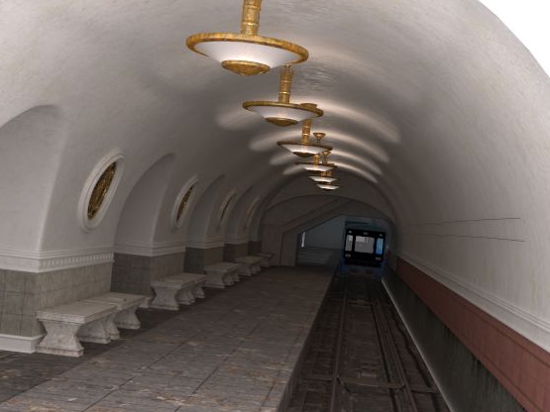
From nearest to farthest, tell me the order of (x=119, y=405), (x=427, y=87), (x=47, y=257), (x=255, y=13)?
(x=255, y=13)
(x=119, y=405)
(x=427, y=87)
(x=47, y=257)

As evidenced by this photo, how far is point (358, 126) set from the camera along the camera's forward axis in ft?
56.6

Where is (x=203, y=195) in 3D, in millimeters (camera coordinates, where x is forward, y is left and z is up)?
(22284, 1807, 262)

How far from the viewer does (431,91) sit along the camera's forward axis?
9.71 metres

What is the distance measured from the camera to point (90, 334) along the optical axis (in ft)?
38.9

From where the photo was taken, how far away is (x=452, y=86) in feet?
28.5

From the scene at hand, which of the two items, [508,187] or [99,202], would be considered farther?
[99,202]

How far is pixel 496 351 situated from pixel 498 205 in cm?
182

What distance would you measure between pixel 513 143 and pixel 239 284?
16.9 metres

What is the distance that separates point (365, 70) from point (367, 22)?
258cm

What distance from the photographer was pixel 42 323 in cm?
1090

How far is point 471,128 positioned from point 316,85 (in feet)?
14.6

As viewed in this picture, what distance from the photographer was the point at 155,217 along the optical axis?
16564 millimetres

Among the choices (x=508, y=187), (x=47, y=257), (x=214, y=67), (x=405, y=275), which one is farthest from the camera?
(x=405, y=275)

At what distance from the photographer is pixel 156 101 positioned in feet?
38.6

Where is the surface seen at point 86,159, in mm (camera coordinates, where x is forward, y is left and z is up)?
(11209, 2395, 585)

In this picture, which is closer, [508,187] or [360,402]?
[508,187]

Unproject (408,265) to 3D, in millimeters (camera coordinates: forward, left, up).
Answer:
(27756, -4234, -1898)

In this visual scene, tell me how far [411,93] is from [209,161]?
325 inches

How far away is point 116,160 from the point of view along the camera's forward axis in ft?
39.8

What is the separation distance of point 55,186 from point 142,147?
2.75 metres

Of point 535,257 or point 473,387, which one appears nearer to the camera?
point 535,257

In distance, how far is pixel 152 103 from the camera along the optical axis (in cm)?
1173
